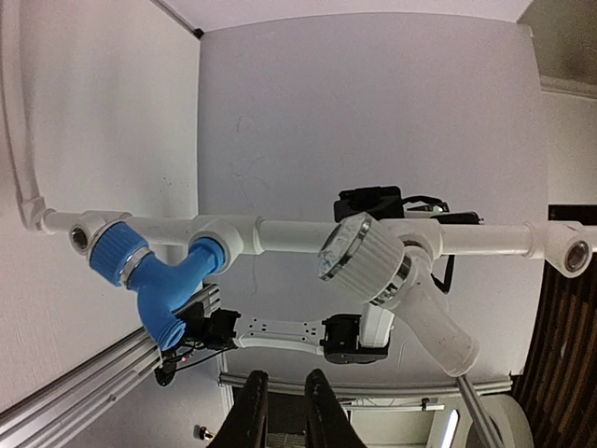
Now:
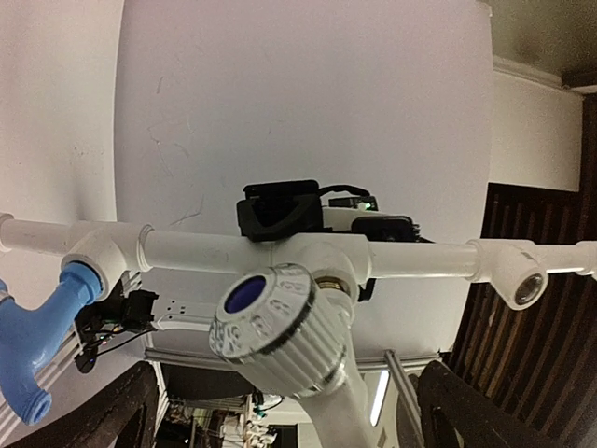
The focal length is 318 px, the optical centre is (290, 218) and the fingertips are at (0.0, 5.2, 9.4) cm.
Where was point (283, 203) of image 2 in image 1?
[371, 201]
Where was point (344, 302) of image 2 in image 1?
[422, 254]
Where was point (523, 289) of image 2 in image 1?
[573, 258]
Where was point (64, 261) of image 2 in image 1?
[193, 238]
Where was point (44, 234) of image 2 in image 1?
[166, 226]
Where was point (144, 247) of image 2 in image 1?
[259, 231]
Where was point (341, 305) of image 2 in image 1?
[419, 255]
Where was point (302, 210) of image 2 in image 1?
[388, 203]
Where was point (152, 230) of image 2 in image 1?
[264, 220]
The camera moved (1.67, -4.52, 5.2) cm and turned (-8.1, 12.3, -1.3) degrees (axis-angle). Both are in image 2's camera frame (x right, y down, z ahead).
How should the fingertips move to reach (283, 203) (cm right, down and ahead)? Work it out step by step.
Same point in image 1: (371, 201)
Lens distortion: small
Without the rotation = (371, 201) rotated by (8.1, -12.3, 1.3) degrees = (303, 157)
Disparity in y = 157 − 203 = -46 px
Pixels from centre = 157 − 218 = -61 px
Depth = (focal length × move down − pixels from centre × move ahead) ÷ disparity = (318 × (-4.52) − (-61) × 5.2) ÷ (-46) = (-1437.36 − (-317.2)) ÷ (-46) = -1120.16 ÷ (-46) = 24.4 cm
Right of the camera = (x − centre x) × depth ÷ focal length = (283 − 290) × 24.4 ÷ 318 = -0.5 cm
Down from the camera = (y − centre y) × depth ÷ focal length = (203 − 218) × 24.4 ÷ 318 = -1.2 cm
From the fingertips = (right, down, depth) − fingertips = (-0.5, -1.2, 24.4) − (0.0, 5.2, 9.4) = (-0.5, -6.4, 15.0) cm
Between the fingers? no
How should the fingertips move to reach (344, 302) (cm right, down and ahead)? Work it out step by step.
Same point in image 1: (422, 254)
Lens distortion: small
Without the rotation = (422, 254) rotated by (8.1, -12.3, 1.3) degrees = (347, 210)
Disparity in y = 210 − 302 = -92 px
Pixels from centre = 210 − 218 = -8 px
Depth = (focal length × move down − pixels from centre × move ahead) ÷ disparity = (318 × (-4.52) − (-8) × 5.2) ÷ (-92) = (-1437.36 − (-41.6)) ÷ (-92) = -1395.76 ÷ (-92) = 15.2 cm
Right of the camera ≈ 2.7 cm
Down from the camera ≈ 4.2 cm
From the fingertips = (right, down, depth) − fingertips = (2.7, 4.2, 15.2) − (0.0, 5.2, 9.4) = (2.7, -1.0, 5.8) cm
Between the fingers? no
